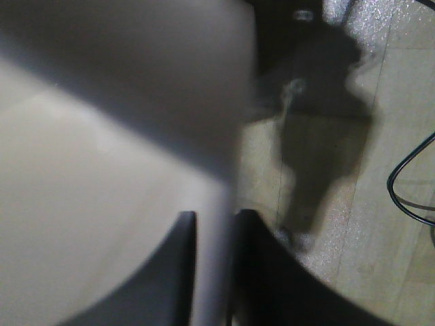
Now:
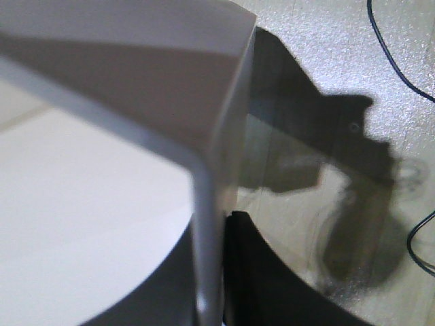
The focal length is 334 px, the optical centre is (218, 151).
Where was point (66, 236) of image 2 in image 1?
out of view
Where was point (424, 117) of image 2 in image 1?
[418, 19]
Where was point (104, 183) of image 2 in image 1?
out of view
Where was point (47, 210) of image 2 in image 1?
out of view
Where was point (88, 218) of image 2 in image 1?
out of view
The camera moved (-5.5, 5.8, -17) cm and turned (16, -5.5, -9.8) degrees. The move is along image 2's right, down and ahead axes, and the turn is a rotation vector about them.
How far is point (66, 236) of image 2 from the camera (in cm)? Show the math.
In image 1: out of view, so can't triangulate
Estimated depth: about 28.8 cm
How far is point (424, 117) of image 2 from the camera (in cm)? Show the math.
In image 1: (418, 19)
Lens distortion: small
Without the rotation = (418, 19) rotated by (-16, 5.5, 9.8) degrees = (464, 151)
Shift in x = 464 - 424 = 40 px
Pixels from centre = 464 - 218 = 246 px
Depth = (focal length * move right - pixels from centre * move ahead) / shift = (334 * (-5.5) - 246 * (-17)) / 40 = (-1837 - (-4182)) / 40 = 2345 / 40 = 58.6 cm
